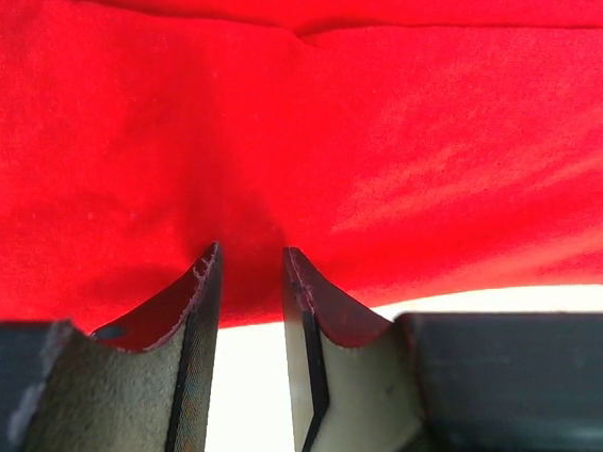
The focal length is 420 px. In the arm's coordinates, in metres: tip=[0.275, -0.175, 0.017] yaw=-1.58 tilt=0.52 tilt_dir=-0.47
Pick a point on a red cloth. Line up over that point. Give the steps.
Red cloth: at (386, 110)
Where the gripper would land: (252, 255)
Gap right in the image: about 0.047 m
Gap up in the image: about 0.049 m
Image right, in the arm's axes = (cos(yaw), sin(yaw)) = (cos(-1.58), sin(-1.58)) = (-0.009, -1.000)
Image up, in the arm's axes = (-sin(yaw), cos(yaw)) = (1.000, -0.009)
Move = gap right * image right + gap up * image up = 0.047 * (-0.009, -1.000) + 0.049 * (1.000, -0.009) = (0.049, -0.047) m
New position = tip + move = (0.275, -0.175) + (0.049, -0.047) = (0.324, -0.222) m
Length of the move = sqrt(0.049^2 + (-0.047)^2) = 0.068 m
Lined up already (within 0.02 m)? 0.068 >= 0.02, so no
